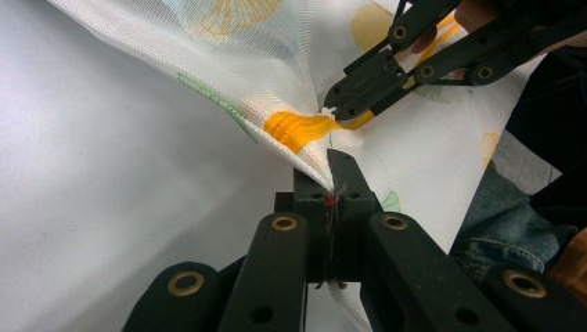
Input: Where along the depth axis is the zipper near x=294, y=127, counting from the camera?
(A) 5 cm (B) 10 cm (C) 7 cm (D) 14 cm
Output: (B) 10 cm
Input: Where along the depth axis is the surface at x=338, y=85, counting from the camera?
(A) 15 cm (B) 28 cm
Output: (A) 15 cm
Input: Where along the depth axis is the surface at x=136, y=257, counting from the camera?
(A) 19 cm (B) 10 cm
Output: (B) 10 cm
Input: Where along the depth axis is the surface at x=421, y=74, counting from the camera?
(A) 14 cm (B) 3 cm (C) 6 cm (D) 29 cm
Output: (A) 14 cm
